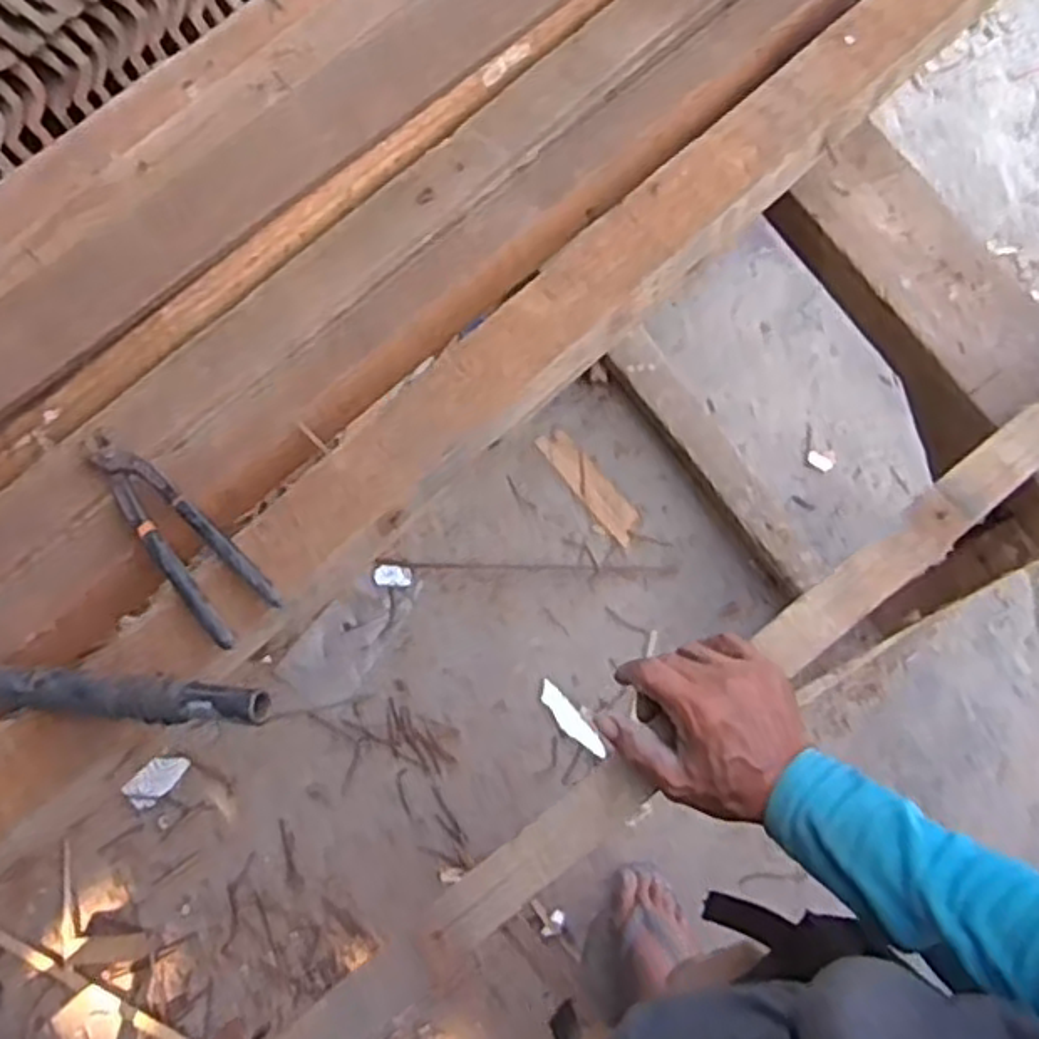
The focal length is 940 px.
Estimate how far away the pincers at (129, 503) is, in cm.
64.1
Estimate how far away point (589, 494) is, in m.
1.514
